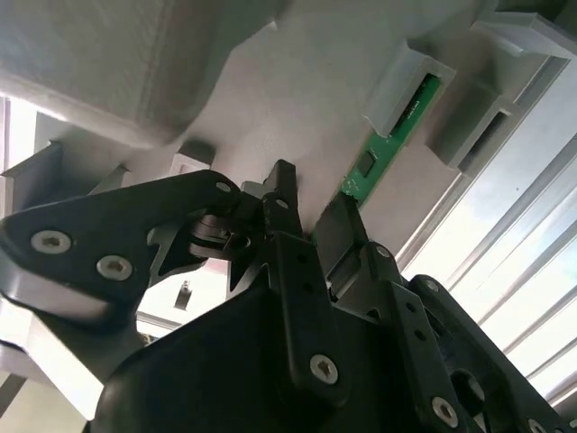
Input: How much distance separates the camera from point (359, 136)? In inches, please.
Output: 7.0 in.
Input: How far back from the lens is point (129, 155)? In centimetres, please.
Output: 18.4 cm.
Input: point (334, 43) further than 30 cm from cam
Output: No.
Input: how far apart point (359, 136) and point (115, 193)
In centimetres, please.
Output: 12.2 cm.
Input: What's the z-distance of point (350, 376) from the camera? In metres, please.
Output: 0.067 m.
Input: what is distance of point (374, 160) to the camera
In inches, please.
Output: 6.5 in.
